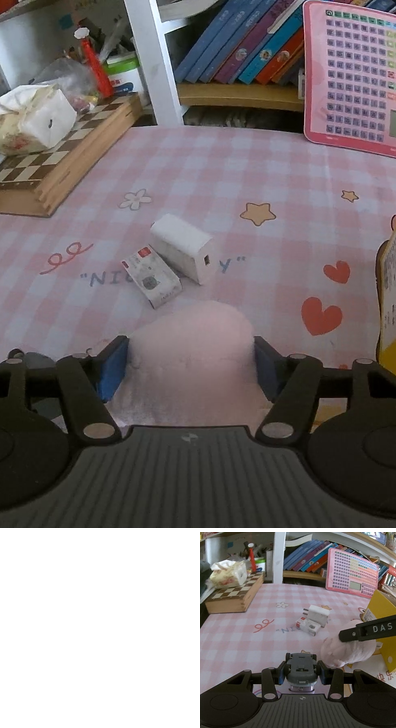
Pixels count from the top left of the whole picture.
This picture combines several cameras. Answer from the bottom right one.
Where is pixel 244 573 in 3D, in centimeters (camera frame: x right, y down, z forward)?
(-19.5, -20.6, 33.6)

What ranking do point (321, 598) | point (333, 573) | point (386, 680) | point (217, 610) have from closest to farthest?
1. point (386, 680)
2. point (217, 610)
3. point (321, 598)
4. point (333, 573)

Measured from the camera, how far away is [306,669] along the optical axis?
0.391ft

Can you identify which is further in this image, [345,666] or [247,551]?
[247,551]

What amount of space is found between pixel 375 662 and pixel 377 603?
0.169 metres

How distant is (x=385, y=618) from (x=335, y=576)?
1.509 ft

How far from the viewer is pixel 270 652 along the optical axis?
0.709 feet

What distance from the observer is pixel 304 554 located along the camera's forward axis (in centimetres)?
46.3

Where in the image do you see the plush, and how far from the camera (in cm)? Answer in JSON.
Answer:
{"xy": [347, 651], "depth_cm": 14.6}

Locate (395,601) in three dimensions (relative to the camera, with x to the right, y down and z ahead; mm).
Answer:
(346, -109, 281)

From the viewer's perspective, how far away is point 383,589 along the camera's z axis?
1.653 feet

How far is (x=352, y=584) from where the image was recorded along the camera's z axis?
477mm

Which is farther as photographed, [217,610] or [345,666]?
[217,610]

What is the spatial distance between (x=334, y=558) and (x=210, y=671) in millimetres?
599

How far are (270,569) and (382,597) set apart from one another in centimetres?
49.7

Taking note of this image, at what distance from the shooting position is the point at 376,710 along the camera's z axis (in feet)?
0.121

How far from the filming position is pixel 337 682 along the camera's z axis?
72 mm

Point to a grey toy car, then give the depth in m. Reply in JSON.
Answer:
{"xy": [301, 670], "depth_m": 0.119}

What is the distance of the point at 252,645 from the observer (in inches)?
8.78
